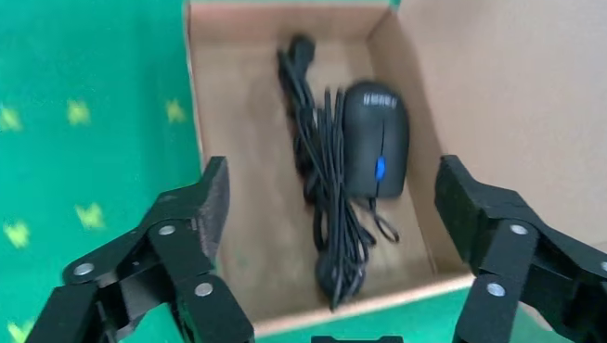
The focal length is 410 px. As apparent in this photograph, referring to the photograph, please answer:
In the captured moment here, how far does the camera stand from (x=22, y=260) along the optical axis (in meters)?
0.271

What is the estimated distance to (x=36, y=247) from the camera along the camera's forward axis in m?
0.275

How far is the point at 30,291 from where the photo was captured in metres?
0.268

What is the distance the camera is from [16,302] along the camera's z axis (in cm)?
26.4

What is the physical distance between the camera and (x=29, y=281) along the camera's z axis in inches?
10.59

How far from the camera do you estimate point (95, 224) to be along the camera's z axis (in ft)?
0.949

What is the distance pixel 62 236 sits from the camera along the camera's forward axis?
0.923 feet
